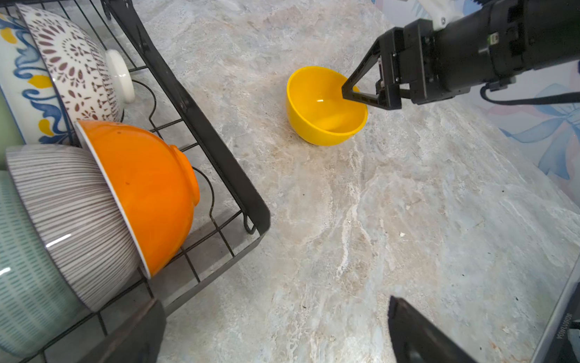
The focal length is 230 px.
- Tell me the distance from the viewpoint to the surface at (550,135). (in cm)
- Approximately 46.0 cm.
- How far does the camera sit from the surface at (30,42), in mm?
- Approximately 151 mm.
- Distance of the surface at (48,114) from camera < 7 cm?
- No.
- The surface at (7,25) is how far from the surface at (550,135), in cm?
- Approximately 74.2 cm.
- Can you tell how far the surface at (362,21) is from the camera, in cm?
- Approximately 51.2 cm.
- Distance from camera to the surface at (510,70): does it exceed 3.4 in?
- Yes.
